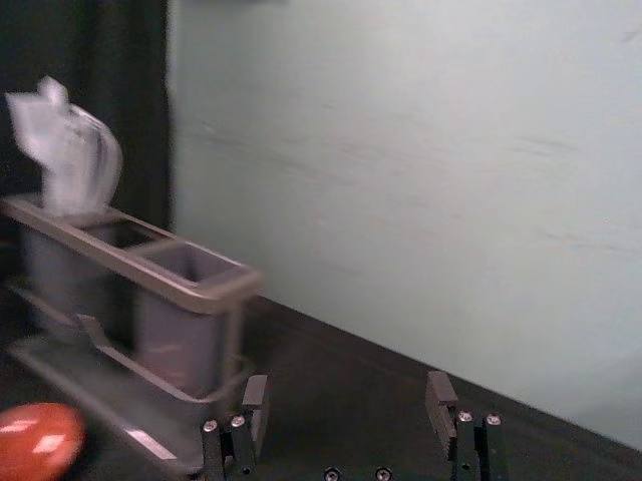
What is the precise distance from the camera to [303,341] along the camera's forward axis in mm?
498

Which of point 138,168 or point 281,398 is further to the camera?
point 138,168

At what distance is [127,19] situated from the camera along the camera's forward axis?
0.836m

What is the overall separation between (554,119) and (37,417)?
29.43 inches

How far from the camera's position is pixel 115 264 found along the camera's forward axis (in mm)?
269

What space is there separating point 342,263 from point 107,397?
1.857 ft

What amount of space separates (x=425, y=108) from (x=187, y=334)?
1.979ft

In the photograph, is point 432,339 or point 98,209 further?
point 432,339

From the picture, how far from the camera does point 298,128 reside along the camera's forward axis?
32.41 inches

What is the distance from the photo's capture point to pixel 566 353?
701mm

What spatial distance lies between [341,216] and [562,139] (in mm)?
413

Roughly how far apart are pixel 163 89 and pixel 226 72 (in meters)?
0.164

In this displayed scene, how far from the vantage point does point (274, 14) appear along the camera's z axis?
0.785m

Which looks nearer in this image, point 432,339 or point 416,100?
point 416,100

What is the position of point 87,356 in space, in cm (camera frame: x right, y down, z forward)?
(-23.1, 11.4, 38.9)

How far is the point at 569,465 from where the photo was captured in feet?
1.228

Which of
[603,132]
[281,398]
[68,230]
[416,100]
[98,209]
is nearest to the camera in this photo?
[68,230]

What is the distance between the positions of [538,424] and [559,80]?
19.90 inches

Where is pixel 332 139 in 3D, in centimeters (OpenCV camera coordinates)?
(2.5, -20.5, 79.7)

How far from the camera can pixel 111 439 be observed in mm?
315

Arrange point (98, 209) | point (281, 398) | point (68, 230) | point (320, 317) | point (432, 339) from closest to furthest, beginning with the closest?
point (68, 230) < point (98, 209) < point (281, 398) < point (432, 339) < point (320, 317)

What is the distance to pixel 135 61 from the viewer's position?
0.870 metres

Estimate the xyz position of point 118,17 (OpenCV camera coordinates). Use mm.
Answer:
(-425, -474, 826)
